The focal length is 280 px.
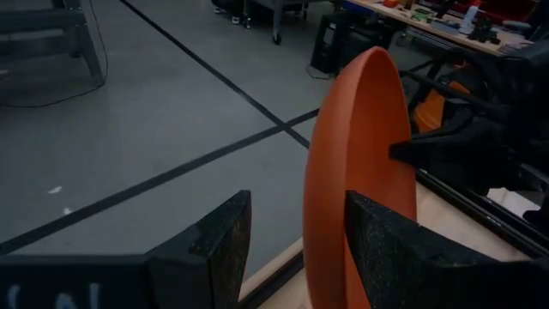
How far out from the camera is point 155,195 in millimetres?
1545

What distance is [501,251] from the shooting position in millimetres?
540

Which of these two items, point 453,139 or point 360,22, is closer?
point 453,139

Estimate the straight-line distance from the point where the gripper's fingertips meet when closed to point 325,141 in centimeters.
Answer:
2.8

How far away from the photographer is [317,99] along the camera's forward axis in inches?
102.98

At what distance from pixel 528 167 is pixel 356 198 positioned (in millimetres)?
190

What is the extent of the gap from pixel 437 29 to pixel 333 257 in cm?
283.3

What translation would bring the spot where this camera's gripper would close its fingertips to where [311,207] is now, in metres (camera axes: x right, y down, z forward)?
(0.004, 0.001, 0.000)

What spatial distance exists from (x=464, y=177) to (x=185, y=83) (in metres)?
2.538

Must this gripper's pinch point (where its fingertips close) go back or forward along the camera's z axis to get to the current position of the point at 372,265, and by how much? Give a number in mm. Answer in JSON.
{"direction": "back", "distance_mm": 27}

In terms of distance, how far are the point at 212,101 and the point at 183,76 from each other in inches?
19.38

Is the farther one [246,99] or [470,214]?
[246,99]

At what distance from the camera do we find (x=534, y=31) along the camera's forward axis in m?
2.619

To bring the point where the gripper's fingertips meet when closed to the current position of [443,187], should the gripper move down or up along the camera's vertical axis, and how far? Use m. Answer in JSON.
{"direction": "down", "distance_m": 0.050}

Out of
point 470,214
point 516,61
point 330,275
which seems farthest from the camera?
point 470,214

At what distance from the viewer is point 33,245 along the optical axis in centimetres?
124.8

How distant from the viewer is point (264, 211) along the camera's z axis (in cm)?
158.0

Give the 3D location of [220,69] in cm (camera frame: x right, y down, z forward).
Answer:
(-56.1, -88.2, 277.3)

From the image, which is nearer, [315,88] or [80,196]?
[80,196]

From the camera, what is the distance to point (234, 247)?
7.8cm

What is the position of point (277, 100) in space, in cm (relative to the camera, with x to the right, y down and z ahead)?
(1.2, -50.6, 249.4)

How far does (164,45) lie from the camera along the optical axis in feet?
9.758

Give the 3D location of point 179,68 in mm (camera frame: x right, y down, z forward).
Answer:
(-927, -856, 2659)

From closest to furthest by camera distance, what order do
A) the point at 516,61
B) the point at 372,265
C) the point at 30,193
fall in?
the point at 372,265 < the point at 516,61 < the point at 30,193

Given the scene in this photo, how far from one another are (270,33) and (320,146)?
3.992 metres

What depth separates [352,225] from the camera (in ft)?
0.316

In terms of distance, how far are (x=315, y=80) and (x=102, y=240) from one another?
2358mm
